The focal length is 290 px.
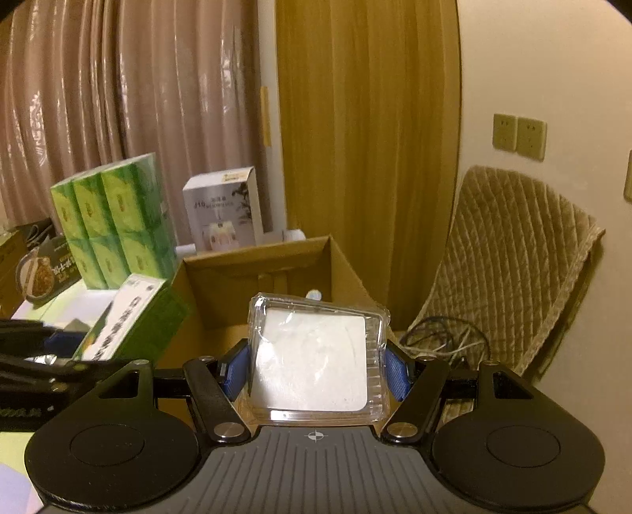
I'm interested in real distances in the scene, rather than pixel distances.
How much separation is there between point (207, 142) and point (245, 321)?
1.21m

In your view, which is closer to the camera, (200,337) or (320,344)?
(320,344)

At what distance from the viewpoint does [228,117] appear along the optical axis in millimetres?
1248

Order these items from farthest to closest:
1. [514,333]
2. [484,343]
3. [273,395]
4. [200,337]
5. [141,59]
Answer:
[141,59], [484,343], [514,333], [200,337], [273,395]

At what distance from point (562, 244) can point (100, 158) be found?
1.84 meters

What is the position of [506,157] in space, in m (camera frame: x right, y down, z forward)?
(0.459, -0.279, 0.560)

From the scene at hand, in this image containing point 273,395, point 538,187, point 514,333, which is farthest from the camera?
point 514,333

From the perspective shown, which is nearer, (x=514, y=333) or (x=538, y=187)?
(x=538, y=187)

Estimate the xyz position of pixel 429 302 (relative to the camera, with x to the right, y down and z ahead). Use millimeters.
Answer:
(354, 88, 861)

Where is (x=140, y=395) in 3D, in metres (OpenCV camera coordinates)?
(-0.045, 0.031, 0.062)

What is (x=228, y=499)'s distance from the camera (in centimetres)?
3.7

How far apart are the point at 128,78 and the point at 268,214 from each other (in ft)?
3.56

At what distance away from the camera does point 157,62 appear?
41.13 inches

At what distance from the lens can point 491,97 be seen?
0.54m

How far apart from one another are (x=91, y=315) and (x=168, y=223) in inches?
10.10

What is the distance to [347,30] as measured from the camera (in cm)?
52.1

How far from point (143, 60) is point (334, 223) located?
1341 millimetres

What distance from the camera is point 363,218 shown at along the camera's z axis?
783 mm

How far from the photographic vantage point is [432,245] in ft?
2.89

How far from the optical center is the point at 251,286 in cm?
41.8

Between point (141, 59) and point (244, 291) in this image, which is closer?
point (244, 291)

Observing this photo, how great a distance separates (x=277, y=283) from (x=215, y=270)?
0.09m

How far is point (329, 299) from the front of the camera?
1.513ft
